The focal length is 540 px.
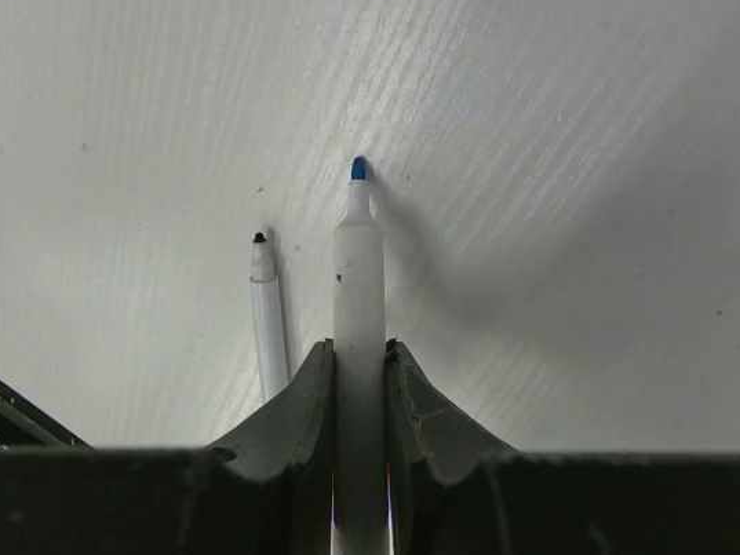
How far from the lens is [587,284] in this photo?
0.440 feet

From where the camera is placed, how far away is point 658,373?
13.6 cm

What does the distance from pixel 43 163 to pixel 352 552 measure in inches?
6.69

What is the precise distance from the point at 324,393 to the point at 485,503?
6.7 cm

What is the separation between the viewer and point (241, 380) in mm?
196

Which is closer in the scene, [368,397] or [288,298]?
[368,397]

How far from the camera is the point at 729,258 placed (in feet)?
0.392

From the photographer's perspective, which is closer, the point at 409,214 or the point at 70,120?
the point at 409,214

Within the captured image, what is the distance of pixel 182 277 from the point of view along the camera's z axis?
0.615 feet

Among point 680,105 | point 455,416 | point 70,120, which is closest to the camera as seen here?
point 455,416

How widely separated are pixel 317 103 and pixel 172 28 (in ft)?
0.160

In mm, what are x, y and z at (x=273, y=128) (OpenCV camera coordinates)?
(-27, -42, 151)

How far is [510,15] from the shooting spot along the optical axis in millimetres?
118

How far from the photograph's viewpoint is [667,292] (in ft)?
0.417

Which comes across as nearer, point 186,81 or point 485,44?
point 485,44

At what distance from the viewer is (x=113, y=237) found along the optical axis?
0.193 m

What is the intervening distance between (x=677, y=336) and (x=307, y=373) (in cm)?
9.0

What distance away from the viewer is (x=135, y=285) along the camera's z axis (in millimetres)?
198

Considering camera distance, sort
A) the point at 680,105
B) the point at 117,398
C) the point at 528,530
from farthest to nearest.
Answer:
the point at 117,398, the point at 680,105, the point at 528,530

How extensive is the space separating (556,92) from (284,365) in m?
0.116

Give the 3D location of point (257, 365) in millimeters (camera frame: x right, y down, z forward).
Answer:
(-40, 31, 190)

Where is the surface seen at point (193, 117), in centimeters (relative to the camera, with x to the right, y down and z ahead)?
(-5.2, -4.7, 16.0)

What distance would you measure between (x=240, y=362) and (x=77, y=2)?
0.408 ft
